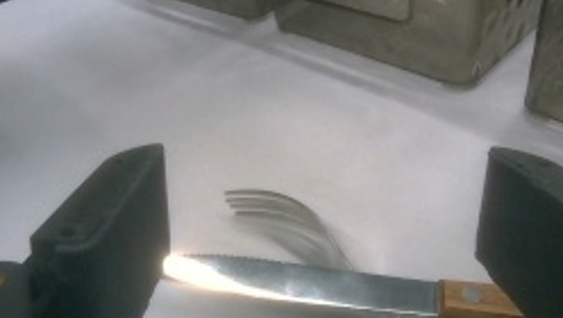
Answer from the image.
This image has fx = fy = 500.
greater camera distance (the fork near [287, 214], the wooden-handled knife near [309, 282]) - The fork
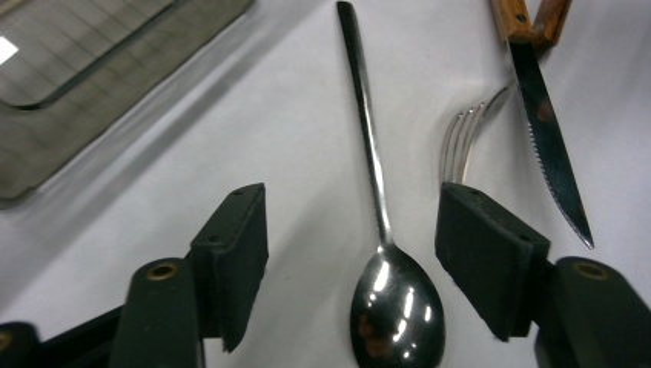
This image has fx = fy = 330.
greater camera distance (the spoon near [384, 253], the fork near [459, 141]) - The fork
